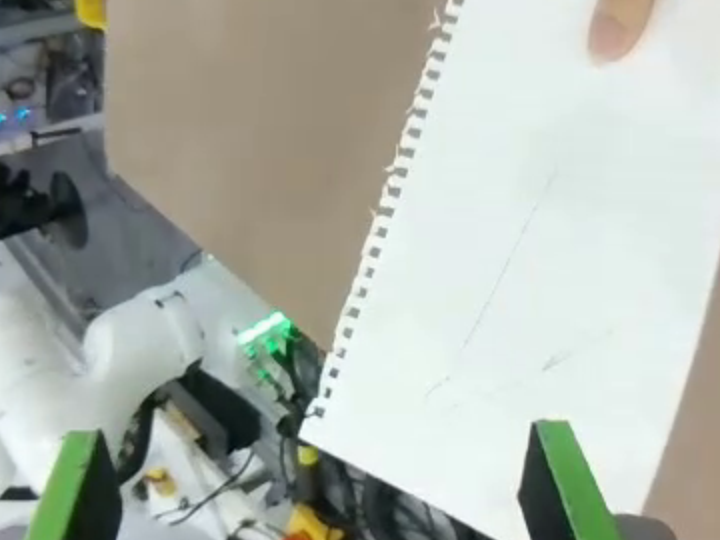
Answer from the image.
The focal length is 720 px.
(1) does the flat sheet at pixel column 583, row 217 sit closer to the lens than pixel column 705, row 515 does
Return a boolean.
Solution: True
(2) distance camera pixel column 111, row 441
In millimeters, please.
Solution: 777
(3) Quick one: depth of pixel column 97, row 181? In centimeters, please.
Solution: 293.7
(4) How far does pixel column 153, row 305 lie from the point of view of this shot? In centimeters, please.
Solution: 83.2
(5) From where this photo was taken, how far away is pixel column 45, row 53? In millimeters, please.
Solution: 2819
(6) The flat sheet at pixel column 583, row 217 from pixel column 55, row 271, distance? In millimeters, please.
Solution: 3858
